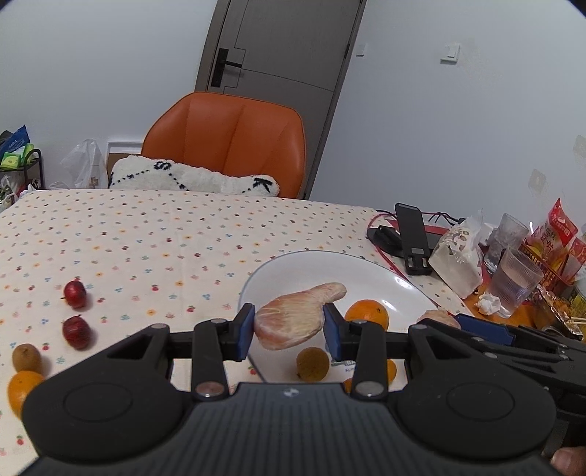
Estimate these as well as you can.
The surface at (221, 55) and the surface at (81, 345) differ in depth, and the closer of them is the surface at (81, 345).
Out of the surface at (269, 245) and the surface at (245, 78), the one further from the camera is the surface at (245, 78).
The estimated depth of the surface at (427, 347) from the camera is 3.1 inches.
For the surface at (207, 427) versus the surface at (352, 96), closer to the camera is the surface at (207, 427).
Measured in 3D, the distance from the surface at (81, 345) to the surface at (221, 55) is 62.0 inches.
